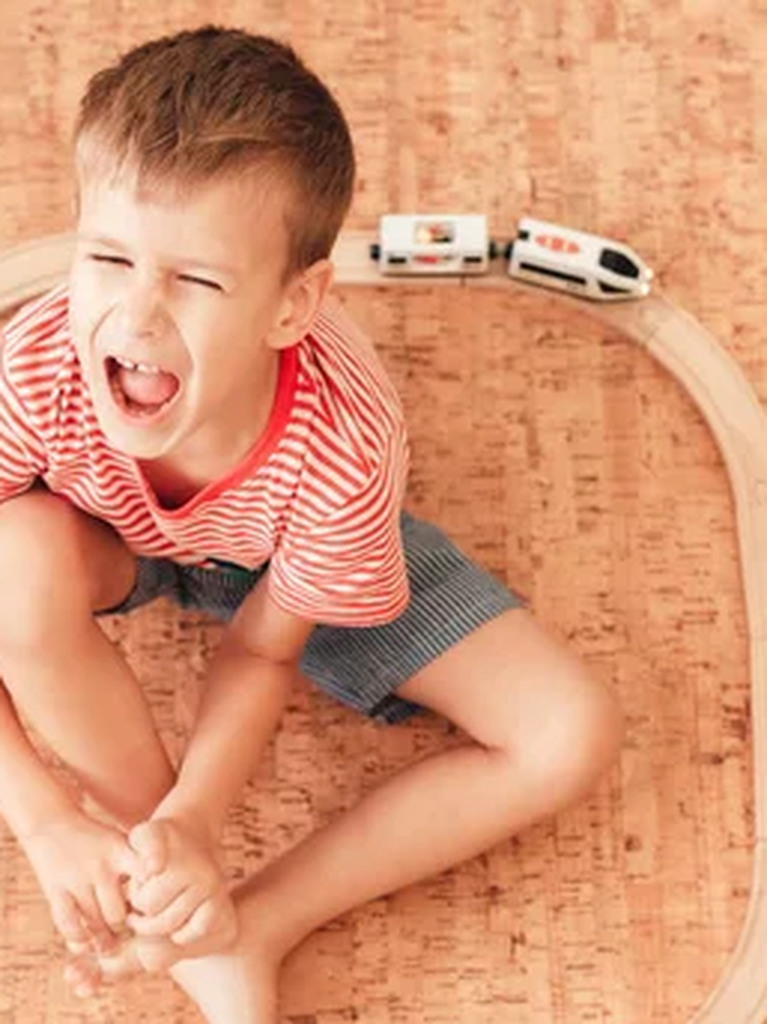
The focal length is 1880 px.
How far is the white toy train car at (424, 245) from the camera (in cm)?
118.1
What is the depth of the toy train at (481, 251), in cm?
118.0
